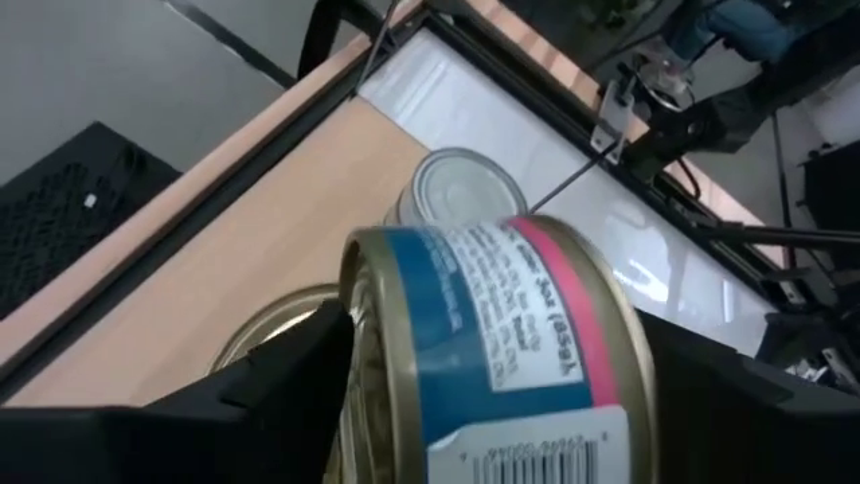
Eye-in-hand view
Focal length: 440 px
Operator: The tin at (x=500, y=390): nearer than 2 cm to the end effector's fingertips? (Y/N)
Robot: N.
